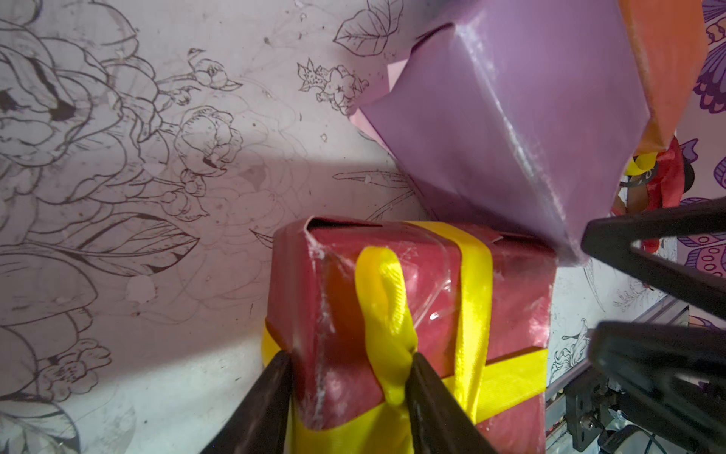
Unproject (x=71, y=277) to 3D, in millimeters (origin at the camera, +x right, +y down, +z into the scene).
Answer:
(-117, 22, 106)

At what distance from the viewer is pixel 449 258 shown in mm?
96

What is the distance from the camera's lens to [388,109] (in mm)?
140

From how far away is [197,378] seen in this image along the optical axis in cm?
12.7

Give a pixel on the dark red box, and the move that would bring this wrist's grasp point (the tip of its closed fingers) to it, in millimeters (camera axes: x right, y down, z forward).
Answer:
(511,295), offset (71, -20, 18)

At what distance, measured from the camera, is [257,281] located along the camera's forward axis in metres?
0.14

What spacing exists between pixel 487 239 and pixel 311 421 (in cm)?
9.6

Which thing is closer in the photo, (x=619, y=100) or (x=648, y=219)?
(x=648, y=219)

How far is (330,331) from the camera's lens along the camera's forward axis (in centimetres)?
7.4

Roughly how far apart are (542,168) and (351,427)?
0.12m

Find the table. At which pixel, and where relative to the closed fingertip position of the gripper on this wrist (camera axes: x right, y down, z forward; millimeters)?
(158, 196), offset (-89, -62, 23)

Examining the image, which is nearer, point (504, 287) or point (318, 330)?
point (318, 330)

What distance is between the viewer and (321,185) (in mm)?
153

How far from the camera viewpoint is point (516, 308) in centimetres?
11.6

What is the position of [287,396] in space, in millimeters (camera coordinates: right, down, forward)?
(-19, 49, 77)

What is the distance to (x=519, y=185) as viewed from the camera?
0.12m

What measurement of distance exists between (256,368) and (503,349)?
0.12 meters

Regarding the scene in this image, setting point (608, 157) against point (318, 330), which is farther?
point (608, 157)

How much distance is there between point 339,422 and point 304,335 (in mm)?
26
